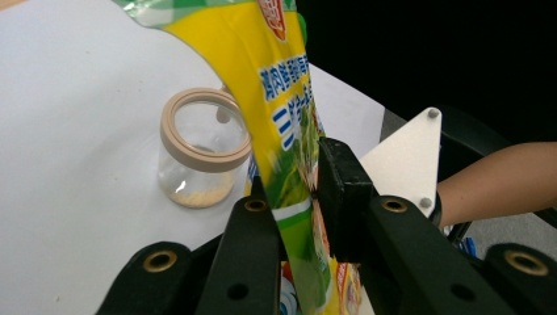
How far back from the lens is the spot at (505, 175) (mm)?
328
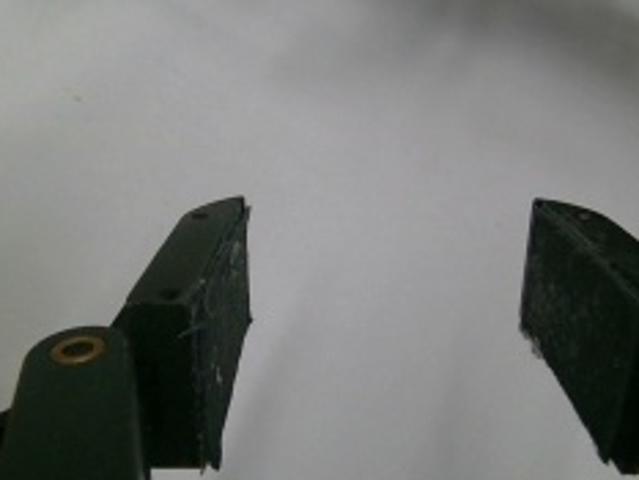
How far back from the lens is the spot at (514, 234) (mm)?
245
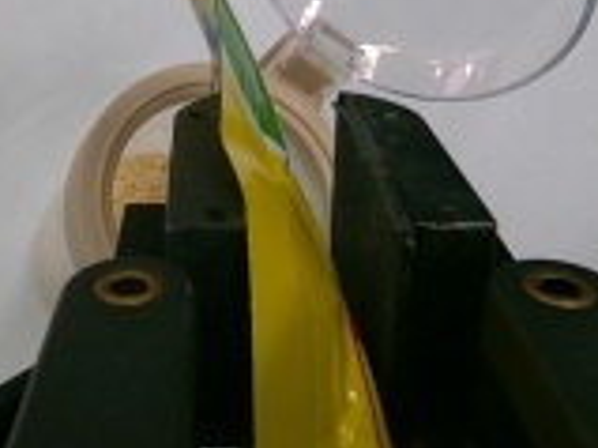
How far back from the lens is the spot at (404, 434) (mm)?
87
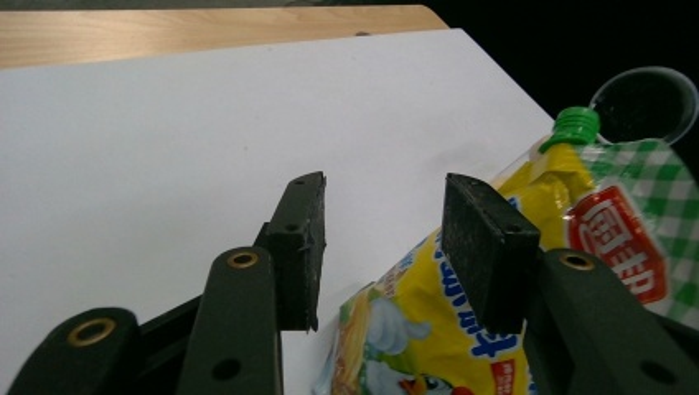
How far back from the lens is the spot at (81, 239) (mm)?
209
